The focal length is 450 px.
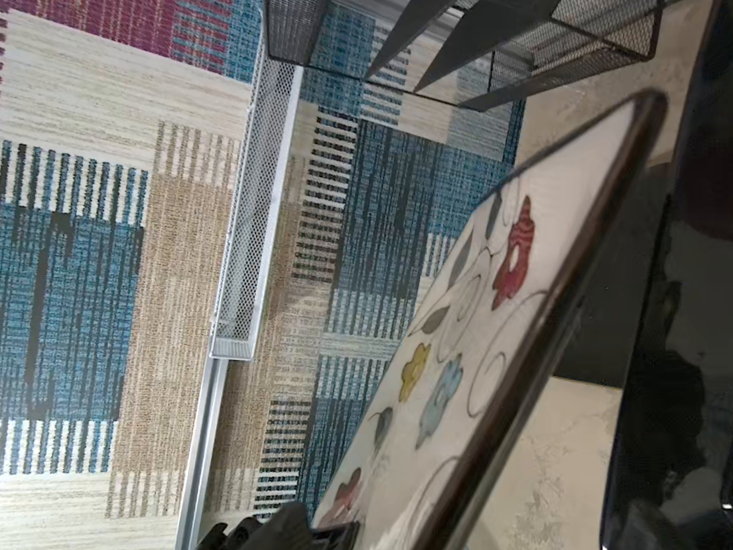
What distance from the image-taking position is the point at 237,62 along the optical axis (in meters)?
0.687

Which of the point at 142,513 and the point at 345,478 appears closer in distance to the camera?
the point at 345,478

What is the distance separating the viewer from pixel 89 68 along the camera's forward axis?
0.658 m

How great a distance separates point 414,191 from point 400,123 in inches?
4.07

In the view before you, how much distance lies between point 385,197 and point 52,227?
43.4cm

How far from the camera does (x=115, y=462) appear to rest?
0.736 metres

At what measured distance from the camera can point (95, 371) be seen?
0.713 meters

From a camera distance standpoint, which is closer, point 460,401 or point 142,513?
point 460,401

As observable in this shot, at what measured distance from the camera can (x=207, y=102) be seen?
688 millimetres

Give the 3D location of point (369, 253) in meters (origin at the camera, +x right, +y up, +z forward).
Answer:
(0.011, 0.034, 0.759)

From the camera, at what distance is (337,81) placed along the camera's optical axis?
710 mm

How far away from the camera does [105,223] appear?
688 millimetres

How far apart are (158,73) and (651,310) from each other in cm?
69.5

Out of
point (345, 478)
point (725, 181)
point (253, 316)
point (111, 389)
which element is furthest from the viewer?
point (111, 389)

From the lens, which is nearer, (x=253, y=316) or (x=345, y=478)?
(x=345, y=478)

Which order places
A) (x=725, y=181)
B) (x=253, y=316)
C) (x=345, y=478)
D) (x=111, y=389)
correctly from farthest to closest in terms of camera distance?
1. (x=111, y=389)
2. (x=253, y=316)
3. (x=345, y=478)
4. (x=725, y=181)

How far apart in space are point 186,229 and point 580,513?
0.621 m

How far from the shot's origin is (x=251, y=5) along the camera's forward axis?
679 mm

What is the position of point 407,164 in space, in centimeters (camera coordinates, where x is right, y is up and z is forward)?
(7.4, 17.1, 74.6)

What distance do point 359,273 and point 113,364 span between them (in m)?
0.355

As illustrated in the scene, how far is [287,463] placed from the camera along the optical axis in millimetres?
789

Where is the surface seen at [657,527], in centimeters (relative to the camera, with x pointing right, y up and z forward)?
(5.4, -4.4, 7.4)

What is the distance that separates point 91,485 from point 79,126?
1.508 ft
